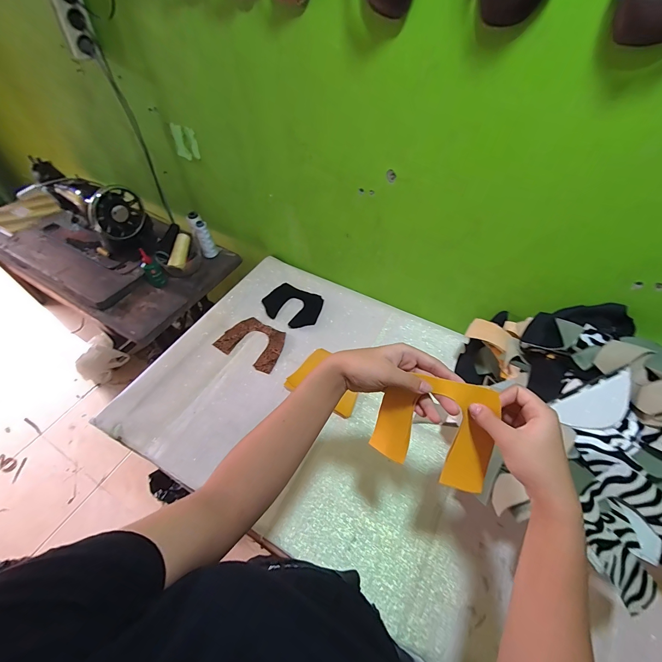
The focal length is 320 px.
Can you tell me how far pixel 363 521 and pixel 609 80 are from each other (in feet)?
2.375

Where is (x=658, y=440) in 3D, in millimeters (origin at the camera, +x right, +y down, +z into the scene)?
(448, 149, 436)

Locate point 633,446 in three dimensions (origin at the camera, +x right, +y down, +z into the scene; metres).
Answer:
(0.413, 0.158, 0.437)

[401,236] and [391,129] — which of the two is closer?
[391,129]

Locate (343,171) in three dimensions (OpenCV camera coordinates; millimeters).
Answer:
(26, -334, 671)

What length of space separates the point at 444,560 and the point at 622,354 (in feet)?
1.399

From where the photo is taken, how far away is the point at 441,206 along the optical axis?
0.618 metres

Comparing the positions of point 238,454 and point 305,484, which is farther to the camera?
point 305,484

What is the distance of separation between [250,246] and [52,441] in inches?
52.05

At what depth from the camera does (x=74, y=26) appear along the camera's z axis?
73.4 centimetres

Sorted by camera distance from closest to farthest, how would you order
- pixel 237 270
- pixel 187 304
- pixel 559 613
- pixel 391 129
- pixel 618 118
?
pixel 559 613, pixel 618 118, pixel 391 129, pixel 187 304, pixel 237 270

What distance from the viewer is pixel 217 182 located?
0.914 meters

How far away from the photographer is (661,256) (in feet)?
1.616

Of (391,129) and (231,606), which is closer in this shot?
(231,606)

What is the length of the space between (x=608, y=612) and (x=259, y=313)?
2.802 ft

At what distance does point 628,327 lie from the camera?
56.8cm

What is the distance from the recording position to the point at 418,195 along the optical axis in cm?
62.7

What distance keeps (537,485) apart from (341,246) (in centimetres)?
66.1

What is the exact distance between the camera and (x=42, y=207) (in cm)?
110.5

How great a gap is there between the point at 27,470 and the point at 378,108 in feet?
6.207

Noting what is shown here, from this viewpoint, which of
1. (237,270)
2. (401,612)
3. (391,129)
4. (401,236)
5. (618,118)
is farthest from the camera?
(237,270)

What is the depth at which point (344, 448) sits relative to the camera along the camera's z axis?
24.99 inches

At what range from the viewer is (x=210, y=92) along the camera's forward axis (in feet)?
2.402
